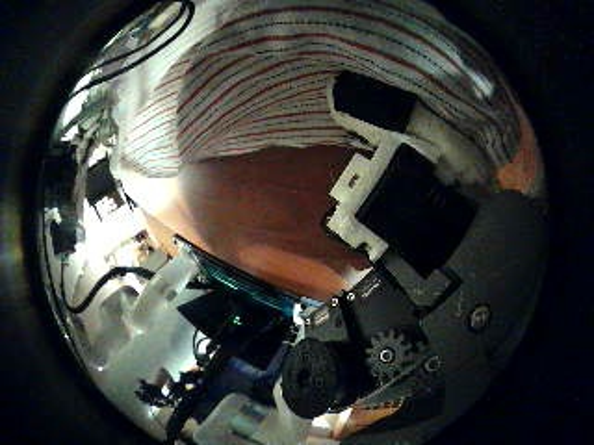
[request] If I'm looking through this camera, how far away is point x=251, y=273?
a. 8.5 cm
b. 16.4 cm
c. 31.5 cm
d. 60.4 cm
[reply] b.
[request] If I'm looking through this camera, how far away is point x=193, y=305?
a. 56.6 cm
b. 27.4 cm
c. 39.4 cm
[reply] c.
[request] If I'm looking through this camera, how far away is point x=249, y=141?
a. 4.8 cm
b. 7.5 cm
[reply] b.
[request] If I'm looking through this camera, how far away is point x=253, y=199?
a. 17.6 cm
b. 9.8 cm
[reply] b.
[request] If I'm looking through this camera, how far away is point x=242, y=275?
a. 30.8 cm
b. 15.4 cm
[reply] a.
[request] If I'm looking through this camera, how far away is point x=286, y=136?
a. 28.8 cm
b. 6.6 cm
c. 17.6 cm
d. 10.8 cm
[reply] b.
